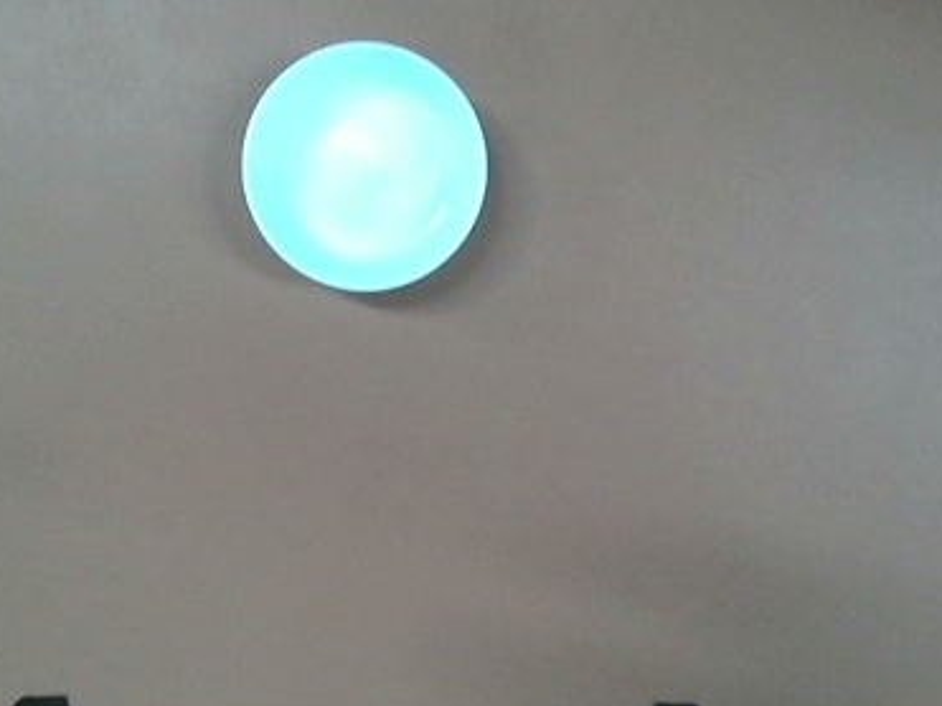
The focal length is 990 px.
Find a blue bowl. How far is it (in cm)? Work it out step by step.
Location: (369, 166)
Endpoints: (276, 78), (452, 254)
Apparent span = √((452 − 276)² + (254 − 78)²) = 249 px
Real span ≈ 12.4 cm
Depth = focal length × real span / apparent span = 990 × 12.4 / 249 = 49.3 cm
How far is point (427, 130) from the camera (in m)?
0.515
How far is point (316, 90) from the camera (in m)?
0.500
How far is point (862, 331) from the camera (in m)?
0.535
